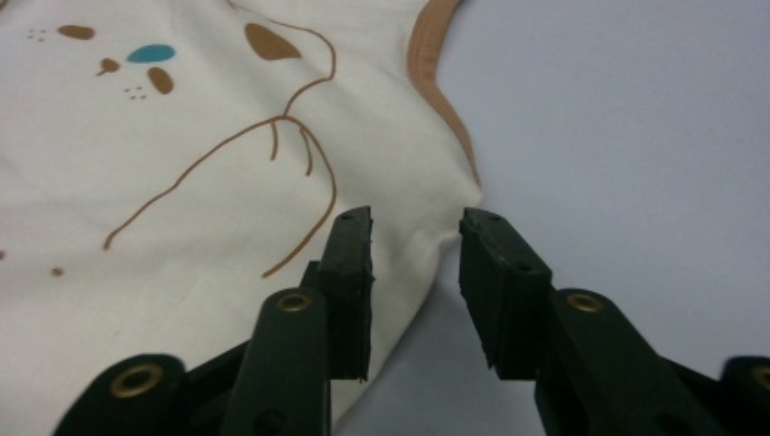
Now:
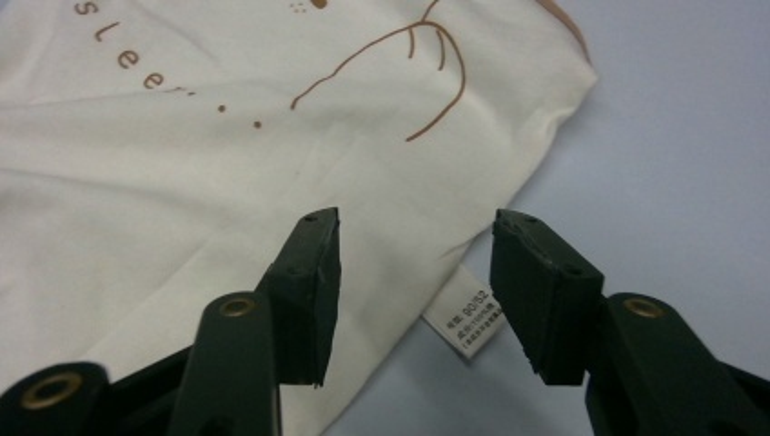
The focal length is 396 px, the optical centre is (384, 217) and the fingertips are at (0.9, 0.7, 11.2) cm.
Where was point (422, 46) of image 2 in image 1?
[286, 144]
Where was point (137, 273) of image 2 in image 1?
out of view
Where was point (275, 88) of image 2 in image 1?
[92, 211]
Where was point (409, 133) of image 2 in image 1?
[266, 267]
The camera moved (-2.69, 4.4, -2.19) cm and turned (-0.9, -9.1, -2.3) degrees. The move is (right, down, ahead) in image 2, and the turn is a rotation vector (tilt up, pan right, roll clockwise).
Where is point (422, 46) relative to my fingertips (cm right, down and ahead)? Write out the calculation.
Same point in image 1: (286, 144)
Lens distortion: small
With the camera's turn undone = (286, 144) rotated by (0.9, 9.1, 2.3) degrees = (354, 137)
Shift in y = 137 - 46 = 91 px
Pixels from centre = 137 - 217 = -80 px
Depth = (focal length * move down - pixels from centre * move ahead) / shift = (396 * 4.4 - (-80) * (-2.19)) / 91 = (1742.4 - 175.2) / 91 = 1567.2 / 91 = 17.2 cm
Right of the camera = (x - centre x) * depth / focal length = (422 - 384) * 17.2 / 396 = 1.7 cm
Down from the camera = (y - centre y) * depth / focal length = (46 - 217) * 17.2 / 396 = -7.4 cm
From the fingertips = (right, down, depth) - fingertips = (1.7, -7.4, 17.2) - (0.9, 0.7, 11.2) = (0.8, -8.1, 6.0) cm
Between the fingers? no
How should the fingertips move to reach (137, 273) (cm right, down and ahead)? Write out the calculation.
Same point in image 1: out of view, so can't triangulate
Depth by eye: about 12.9 cm
Right of the camera = (x - centre x) * depth / focal length = (137 - 384) * 12.9 / 396 = -8.0 cm
Down from the camera = (y - centre y) * depth / focal length = (273 - 217) * 12.9 / 396 = 1.8 cm
From the fingertips = (right, down, depth) - fingertips = (-8.0, 1.8, 12.9) - (0.9, 0.7, 11.2) = (-8.9, 1.1, 1.7) cm
Between the fingers? no
